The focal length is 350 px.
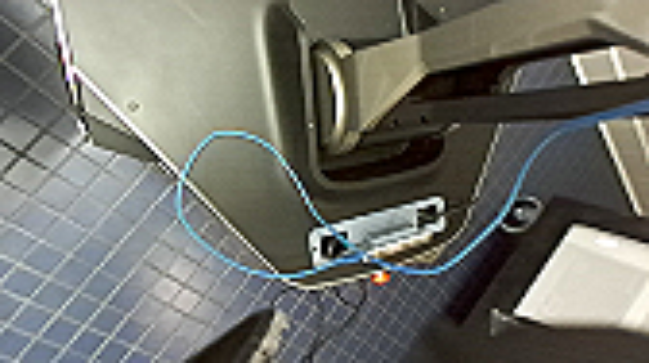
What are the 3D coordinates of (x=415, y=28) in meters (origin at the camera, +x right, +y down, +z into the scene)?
(0.132, -0.226, 0.480)

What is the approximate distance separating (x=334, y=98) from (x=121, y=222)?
0.500 m

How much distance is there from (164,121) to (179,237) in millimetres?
396

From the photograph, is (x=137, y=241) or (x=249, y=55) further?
(x=137, y=241)

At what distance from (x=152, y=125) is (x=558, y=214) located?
3.203 feet

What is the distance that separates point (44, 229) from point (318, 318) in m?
0.615

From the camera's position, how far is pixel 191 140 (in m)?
0.364

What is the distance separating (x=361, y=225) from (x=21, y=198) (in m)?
0.554

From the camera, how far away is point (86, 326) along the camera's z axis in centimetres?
64.7

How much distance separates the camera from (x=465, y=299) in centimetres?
113.1

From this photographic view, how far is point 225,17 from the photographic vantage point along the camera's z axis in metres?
0.369

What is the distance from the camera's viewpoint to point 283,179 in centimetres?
40.8

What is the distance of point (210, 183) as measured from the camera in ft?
1.222

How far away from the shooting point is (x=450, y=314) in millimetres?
1111

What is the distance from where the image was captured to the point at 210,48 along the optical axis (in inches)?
14.39

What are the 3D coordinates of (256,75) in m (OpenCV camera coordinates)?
(-0.071, -0.130, 0.387)

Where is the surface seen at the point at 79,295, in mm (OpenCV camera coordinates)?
(-441, 191, 630)

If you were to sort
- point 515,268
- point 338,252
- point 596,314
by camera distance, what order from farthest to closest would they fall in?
1. point 515,268
2. point 596,314
3. point 338,252

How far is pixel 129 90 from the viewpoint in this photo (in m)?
0.335

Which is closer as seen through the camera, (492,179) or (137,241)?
(137,241)

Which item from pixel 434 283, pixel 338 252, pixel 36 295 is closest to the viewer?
pixel 338 252

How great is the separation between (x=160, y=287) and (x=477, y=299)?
3.216 ft
